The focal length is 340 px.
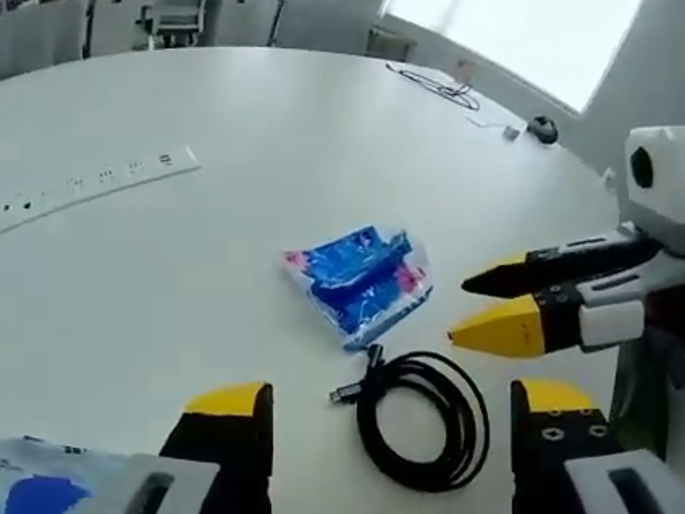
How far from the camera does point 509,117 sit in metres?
1.348

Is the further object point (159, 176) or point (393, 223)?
point (393, 223)

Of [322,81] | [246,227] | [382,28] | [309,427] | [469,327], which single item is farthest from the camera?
[382,28]

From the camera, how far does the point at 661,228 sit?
0.115m

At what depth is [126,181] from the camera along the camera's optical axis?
1.104 ft

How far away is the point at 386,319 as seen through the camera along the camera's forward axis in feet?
1.011

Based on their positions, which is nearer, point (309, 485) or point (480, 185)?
point (309, 485)

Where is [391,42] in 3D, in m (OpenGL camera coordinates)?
(0.299, 1.485, -2.014)

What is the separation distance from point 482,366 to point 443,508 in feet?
0.492

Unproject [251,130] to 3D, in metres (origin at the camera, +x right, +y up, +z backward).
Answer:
(-0.149, 0.196, -0.500)

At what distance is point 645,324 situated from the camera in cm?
11.1

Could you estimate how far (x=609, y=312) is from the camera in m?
0.113

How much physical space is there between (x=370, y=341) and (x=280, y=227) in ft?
0.518

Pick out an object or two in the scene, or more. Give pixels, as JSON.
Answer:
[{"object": "coiled black cable", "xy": [424, 419]}]

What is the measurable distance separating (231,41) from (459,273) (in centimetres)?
334.7

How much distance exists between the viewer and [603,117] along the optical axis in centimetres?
145.1

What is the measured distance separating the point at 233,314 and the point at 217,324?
0.017m

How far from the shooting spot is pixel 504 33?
1.694 m
